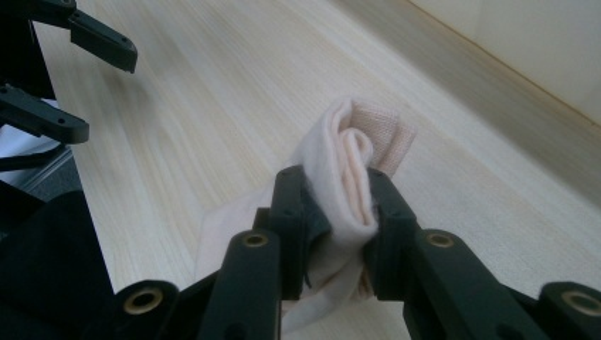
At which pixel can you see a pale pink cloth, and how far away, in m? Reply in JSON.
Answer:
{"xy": [347, 176], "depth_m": 0.089}

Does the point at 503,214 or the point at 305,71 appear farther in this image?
the point at 305,71

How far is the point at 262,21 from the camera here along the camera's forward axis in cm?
22.3

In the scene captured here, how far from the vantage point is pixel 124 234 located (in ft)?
0.60

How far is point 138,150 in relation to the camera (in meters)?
0.21

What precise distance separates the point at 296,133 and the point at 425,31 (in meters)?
0.10

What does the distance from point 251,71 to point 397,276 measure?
17.1 centimetres

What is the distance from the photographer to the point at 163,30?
0.26 m

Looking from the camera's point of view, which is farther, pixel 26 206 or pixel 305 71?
pixel 26 206

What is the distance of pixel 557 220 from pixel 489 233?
0.03 meters

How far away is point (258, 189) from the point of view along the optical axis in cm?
16.9

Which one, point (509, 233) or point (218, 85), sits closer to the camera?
point (509, 233)

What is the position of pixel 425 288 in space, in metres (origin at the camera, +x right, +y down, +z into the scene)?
(0.025, 0.023, 0.060)

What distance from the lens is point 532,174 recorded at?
0.433 feet

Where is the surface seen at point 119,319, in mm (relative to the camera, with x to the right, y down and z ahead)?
(-30, 25, 51)

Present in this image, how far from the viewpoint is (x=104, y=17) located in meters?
0.29

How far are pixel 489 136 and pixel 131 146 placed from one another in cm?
21.7

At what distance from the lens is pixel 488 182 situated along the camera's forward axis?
0.14 meters
